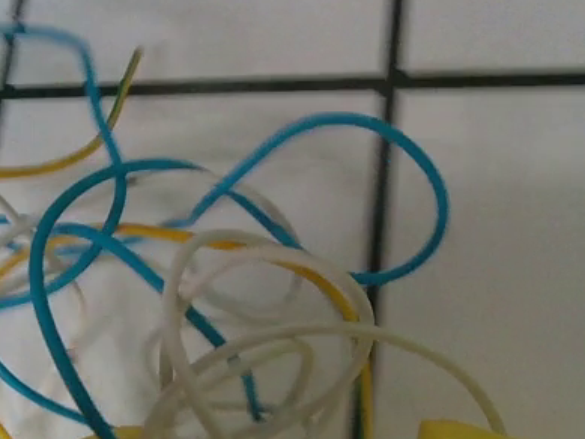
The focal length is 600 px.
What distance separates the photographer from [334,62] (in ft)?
0.413

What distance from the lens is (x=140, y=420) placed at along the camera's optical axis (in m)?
0.121

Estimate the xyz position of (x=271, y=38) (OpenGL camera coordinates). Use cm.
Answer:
(-0.5, 4.0, -13.2)

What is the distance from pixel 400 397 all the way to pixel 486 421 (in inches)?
0.59

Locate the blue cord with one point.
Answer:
(349, 121)

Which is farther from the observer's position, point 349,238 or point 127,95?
point 127,95

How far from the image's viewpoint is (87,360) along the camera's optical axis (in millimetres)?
128

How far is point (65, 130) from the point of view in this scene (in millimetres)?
143

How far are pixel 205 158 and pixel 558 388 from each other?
8.2 centimetres

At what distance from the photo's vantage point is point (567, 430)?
9.9 centimetres

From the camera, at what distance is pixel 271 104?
0.420 feet

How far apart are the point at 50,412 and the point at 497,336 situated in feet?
0.311

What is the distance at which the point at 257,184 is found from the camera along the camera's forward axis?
0.125 m

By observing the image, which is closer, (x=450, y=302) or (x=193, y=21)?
(x=450, y=302)

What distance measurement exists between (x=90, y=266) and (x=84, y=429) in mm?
35

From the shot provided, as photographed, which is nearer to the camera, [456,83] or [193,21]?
[456,83]

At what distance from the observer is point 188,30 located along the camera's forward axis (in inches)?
5.45

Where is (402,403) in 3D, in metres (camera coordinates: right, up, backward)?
(0.020, -0.033, -0.107)
